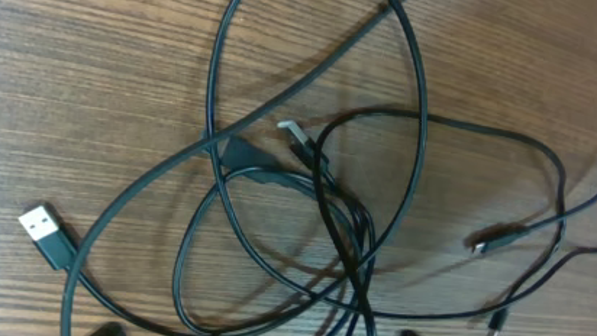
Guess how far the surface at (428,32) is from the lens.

The camera is 0.240 m from the surface at (428,32).

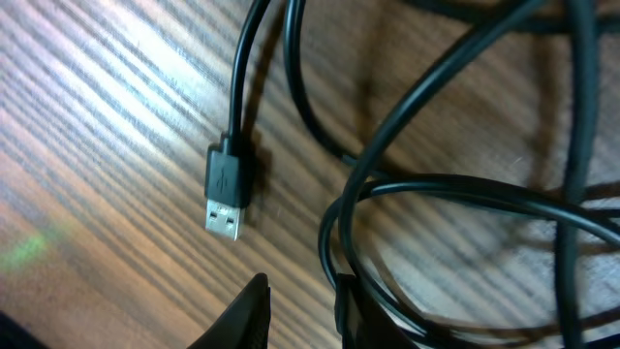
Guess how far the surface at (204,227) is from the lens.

The camera is 0.114 m from the surface at (204,227).

